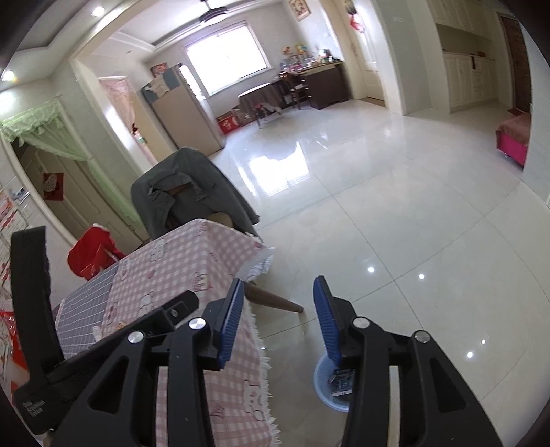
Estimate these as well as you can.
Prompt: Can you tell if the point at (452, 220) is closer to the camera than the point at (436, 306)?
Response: Nope.

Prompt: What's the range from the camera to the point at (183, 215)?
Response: Approx. 1.138 meters.

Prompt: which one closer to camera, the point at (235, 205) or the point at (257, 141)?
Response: The point at (235, 205).

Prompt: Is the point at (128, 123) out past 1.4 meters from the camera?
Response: Yep.

